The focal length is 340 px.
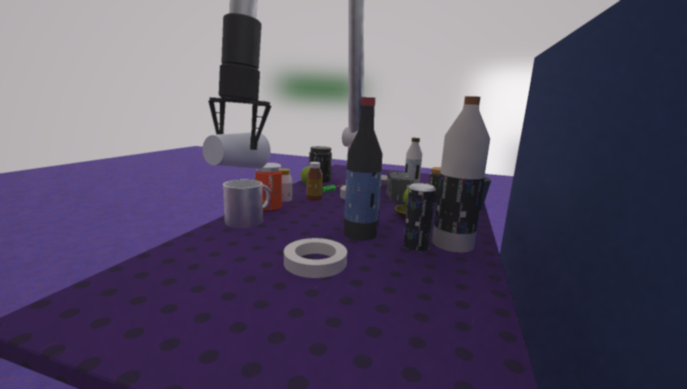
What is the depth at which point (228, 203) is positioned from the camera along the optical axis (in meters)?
0.77

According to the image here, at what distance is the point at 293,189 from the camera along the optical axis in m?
1.14

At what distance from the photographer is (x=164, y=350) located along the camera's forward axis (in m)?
0.39

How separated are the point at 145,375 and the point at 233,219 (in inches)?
17.32

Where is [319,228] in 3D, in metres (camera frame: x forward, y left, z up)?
(0.795, 0.056, -0.081)

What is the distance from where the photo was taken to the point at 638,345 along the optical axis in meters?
0.43

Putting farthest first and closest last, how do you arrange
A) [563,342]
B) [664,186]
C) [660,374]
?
[563,342] → [664,186] → [660,374]

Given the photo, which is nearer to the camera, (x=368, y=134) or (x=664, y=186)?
(x=664, y=186)

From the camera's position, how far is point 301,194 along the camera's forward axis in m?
1.08

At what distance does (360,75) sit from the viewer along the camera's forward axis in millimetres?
939

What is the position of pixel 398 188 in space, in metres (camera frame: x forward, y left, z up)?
(1.030, -0.166, 0.018)

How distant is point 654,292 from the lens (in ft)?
1.36

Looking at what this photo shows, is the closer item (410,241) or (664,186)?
(664,186)

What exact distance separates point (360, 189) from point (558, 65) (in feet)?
2.36

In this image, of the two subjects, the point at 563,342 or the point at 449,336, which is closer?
the point at 449,336

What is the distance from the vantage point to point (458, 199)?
67.3cm

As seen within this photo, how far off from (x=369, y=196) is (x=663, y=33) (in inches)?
20.14

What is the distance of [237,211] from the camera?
768 millimetres

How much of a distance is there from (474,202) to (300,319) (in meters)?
0.41

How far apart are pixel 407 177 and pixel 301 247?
0.52 m

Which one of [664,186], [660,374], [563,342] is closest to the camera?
[660,374]

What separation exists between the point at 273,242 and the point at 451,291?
36.2 centimetres

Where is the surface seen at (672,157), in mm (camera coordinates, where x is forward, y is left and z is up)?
(415, -402, 45)
